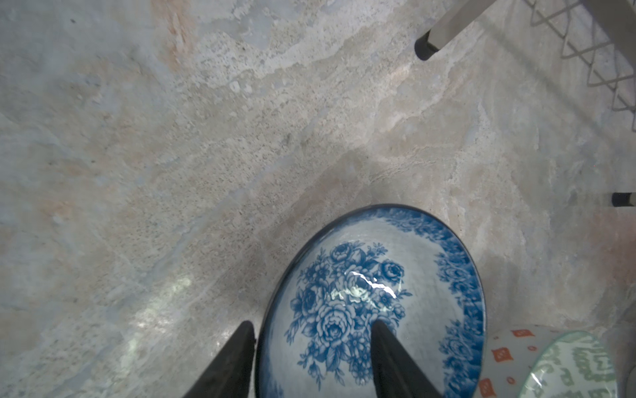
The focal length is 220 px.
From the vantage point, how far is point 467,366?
11.6 centimetres

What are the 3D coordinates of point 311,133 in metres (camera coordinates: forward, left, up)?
(0.145, 0.001, 0.042)

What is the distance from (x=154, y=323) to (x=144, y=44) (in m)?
0.138

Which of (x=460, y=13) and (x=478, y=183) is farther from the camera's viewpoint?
(x=478, y=183)

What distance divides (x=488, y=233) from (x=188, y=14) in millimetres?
265

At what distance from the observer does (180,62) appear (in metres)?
0.122

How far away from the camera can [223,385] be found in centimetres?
6.3

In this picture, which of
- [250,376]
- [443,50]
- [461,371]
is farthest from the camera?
[443,50]

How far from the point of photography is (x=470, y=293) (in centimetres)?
11.6

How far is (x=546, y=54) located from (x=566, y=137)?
8.1 centimetres

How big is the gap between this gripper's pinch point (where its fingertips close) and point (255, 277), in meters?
0.052

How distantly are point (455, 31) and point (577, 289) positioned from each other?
0.282 meters

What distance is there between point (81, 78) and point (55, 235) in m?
0.073

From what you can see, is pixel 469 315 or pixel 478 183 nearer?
pixel 469 315

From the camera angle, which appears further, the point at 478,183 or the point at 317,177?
the point at 478,183

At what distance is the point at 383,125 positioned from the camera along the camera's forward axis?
16.2cm

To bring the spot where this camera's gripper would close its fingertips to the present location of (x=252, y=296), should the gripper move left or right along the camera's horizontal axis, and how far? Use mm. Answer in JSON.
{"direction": "left", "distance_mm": 36}

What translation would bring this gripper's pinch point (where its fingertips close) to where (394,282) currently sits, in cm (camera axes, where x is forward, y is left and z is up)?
(2.8, -4.5, 0.9)

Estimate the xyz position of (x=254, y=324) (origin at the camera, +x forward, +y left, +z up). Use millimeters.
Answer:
(134, 35, -68)

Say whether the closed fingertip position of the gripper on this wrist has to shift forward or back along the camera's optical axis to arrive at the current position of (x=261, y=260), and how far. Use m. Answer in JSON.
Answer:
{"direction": "forward", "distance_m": 0.040}

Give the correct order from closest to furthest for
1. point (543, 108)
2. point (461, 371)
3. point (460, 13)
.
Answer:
point (461, 371) → point (460, 13) → point (543, 108)

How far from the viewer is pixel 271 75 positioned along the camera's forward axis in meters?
0.137

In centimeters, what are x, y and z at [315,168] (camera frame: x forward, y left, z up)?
(14.6, -0.2, 2.1)

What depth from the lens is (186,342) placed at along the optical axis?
122mm

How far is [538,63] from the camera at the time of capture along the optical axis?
218mm

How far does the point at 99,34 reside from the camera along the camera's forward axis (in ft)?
0.366

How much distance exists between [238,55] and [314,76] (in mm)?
47
